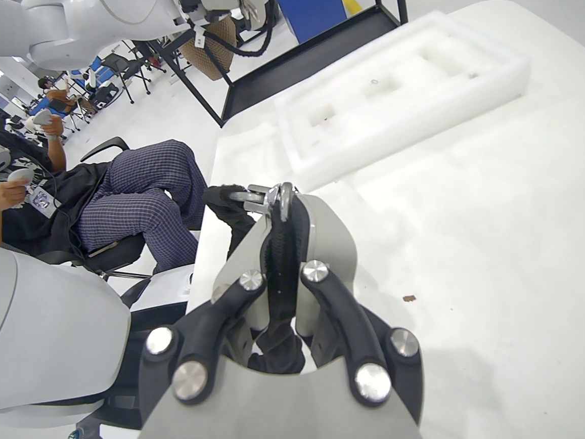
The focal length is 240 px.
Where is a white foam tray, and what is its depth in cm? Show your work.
Location: (433, 73)
Edges: (282, 141), (499, 44)
Apparent size = √((499 - 282)² + (141 - 44)²) = 238 px
True size ≈ 29.6 cm
Distance = focal length · true size / apparent size = 240 · 29.6 / 238 = 29.8 cm
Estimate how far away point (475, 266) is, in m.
0.213
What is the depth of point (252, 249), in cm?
10.0
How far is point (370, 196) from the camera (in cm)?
29.8
